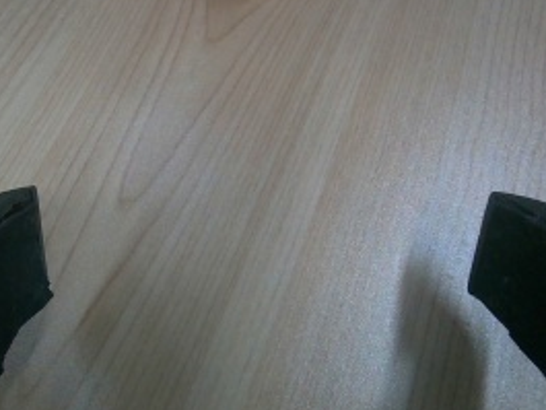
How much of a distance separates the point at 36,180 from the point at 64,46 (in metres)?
0.048

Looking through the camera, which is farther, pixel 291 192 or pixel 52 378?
pixel 291 192

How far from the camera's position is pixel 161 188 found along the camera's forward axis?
0.115 m

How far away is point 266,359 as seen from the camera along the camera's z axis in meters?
0.100

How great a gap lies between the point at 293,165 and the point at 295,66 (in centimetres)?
3.3

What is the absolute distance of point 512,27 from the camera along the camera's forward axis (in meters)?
0.141

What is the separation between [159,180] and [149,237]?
16 millimetres

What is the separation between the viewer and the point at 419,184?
0.390 feet

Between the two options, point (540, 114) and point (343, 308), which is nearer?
point (343, 308)

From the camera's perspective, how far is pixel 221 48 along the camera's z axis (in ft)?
0.442

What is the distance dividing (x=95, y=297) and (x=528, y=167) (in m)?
0.113

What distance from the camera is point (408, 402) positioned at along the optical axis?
0.099m

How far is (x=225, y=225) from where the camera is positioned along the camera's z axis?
0.112 meters

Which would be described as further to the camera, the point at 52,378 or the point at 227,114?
the point at 227,114

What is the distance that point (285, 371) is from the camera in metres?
0.099

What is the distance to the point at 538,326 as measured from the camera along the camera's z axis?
0.263 feet

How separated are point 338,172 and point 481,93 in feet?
0.156

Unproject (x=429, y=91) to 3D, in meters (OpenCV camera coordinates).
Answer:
(0.043, -0.032, 0.130)

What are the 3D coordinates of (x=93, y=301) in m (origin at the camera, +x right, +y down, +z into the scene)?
(-0.043, 0.023, 0.103)

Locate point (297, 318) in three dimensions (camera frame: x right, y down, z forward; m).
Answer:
(0.005, 0.026, 0.104)
